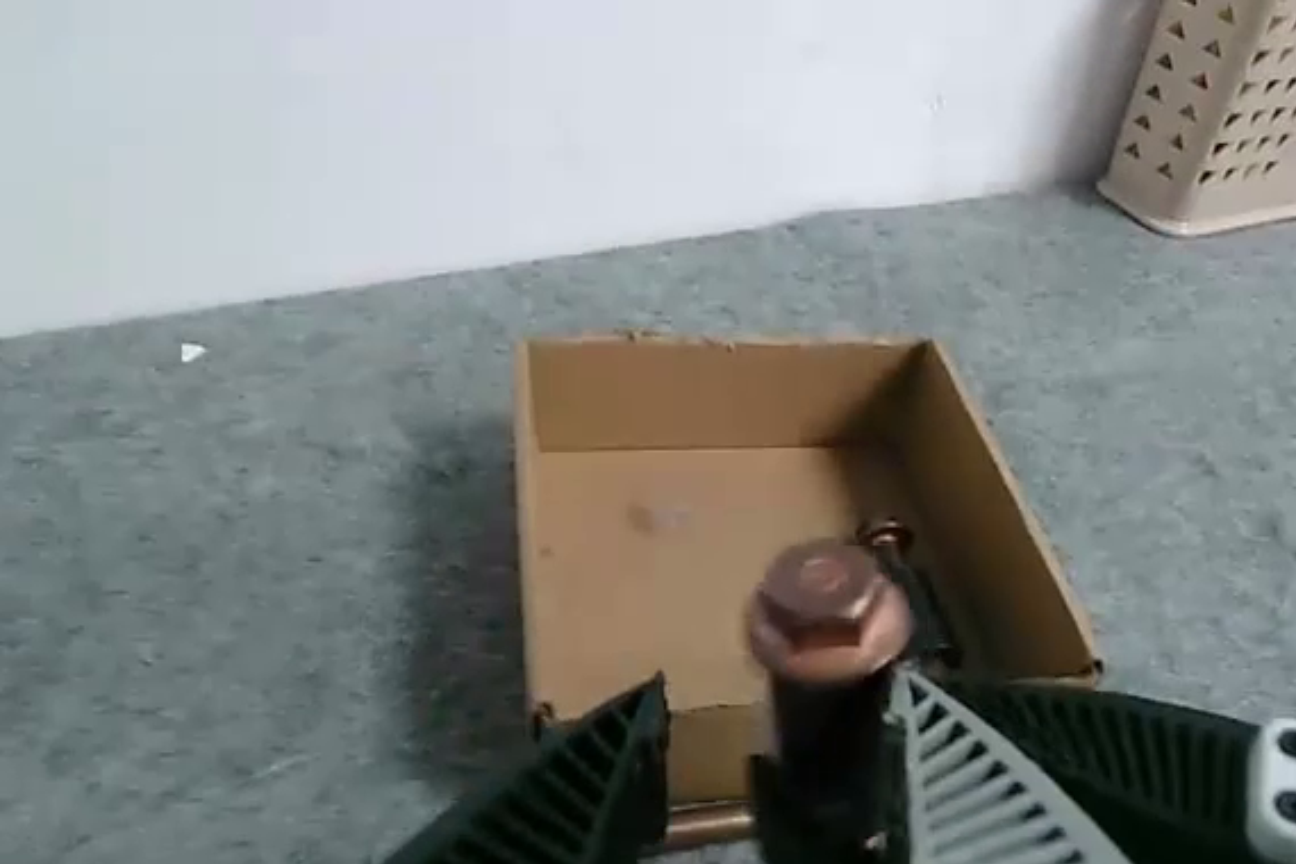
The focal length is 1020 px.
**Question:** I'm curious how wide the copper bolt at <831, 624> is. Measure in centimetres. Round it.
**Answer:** ~2 cm

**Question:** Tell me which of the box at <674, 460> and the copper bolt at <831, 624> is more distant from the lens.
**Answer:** the box

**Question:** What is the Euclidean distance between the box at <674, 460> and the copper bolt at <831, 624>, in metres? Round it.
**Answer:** ~0.26 m

